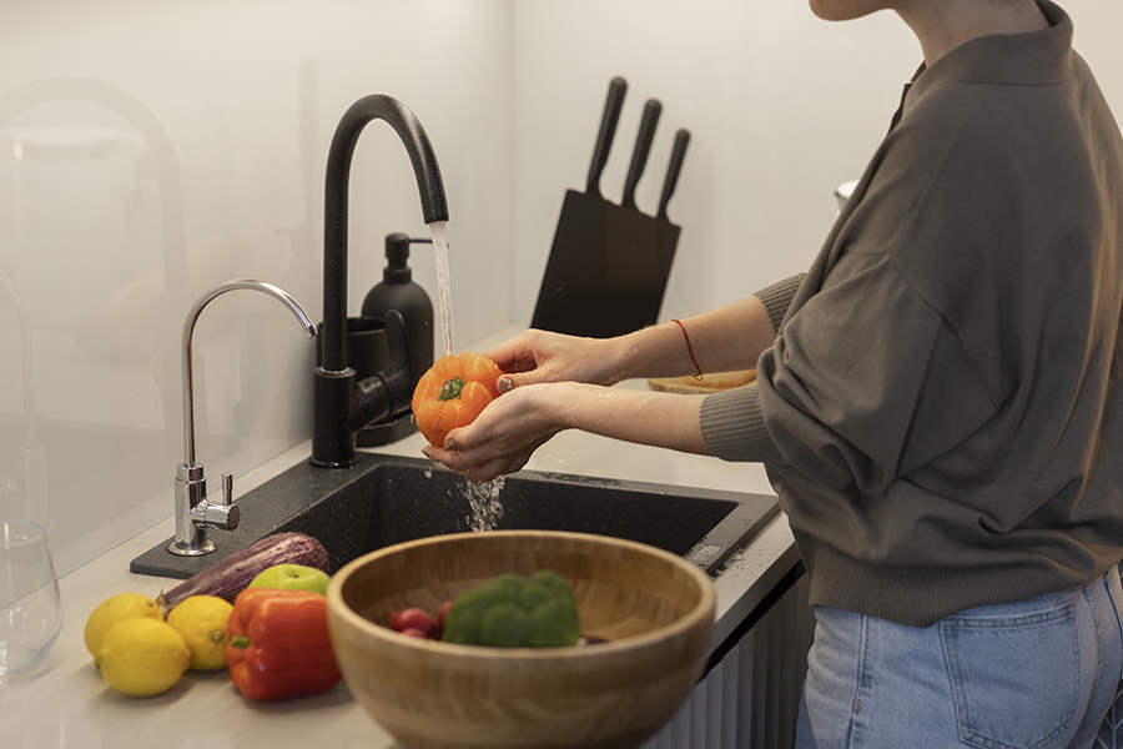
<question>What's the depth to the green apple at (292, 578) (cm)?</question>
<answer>135.9</answer>
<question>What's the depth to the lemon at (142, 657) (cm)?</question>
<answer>129.6</answer>
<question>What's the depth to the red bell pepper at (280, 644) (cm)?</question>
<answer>128.2</answer>
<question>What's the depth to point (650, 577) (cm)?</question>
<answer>118.0</answer>
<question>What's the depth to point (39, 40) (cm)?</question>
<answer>150.8</answer>
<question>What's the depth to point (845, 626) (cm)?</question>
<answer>140.4</answer>
